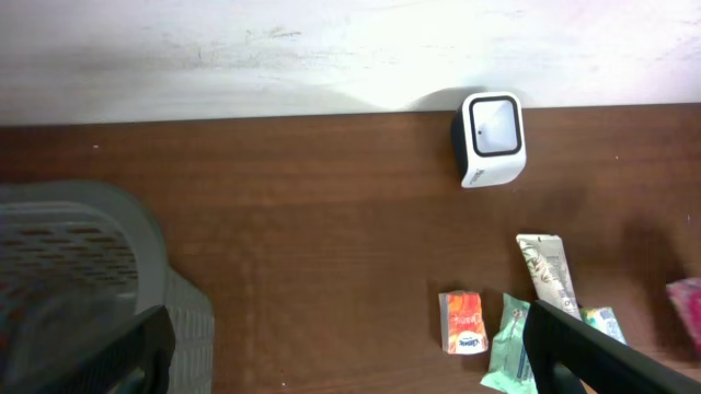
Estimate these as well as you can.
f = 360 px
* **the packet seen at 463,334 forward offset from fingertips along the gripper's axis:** 26.4 cm.
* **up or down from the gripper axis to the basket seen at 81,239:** Down.
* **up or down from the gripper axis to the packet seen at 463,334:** Down.
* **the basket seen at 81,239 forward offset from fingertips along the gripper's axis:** 16.2 cm.
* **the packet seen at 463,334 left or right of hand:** Right.
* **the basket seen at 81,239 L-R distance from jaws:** 21.0 cm to the left.
